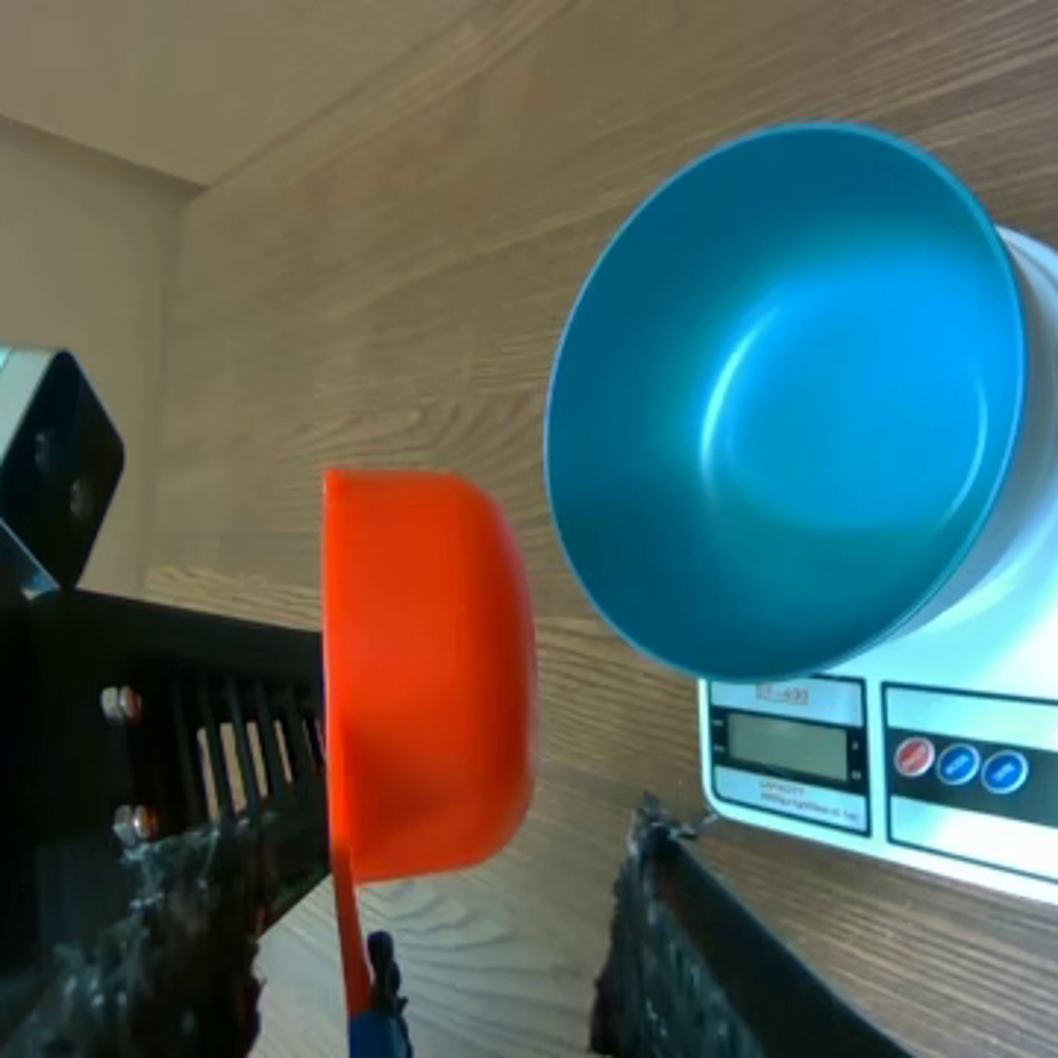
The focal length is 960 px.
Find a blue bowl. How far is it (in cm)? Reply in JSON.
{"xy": [786, 398], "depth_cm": 34.6}
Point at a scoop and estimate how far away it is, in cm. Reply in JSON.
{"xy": [427, 583], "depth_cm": 12.9}
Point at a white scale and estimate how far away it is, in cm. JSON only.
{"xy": [947, 759], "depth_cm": 30.9}
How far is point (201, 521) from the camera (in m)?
0.865
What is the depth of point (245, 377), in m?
0.819
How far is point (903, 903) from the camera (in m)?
0.334
